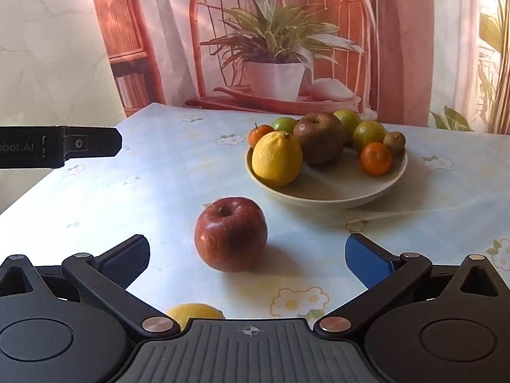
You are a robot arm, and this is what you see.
nearer to lens (the table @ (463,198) / the red apple) = red apple
the red apple width (real) (centimetres) = 5.9
spatial distance the red apple @ (231,233) to the table (centimetres) = 26.0
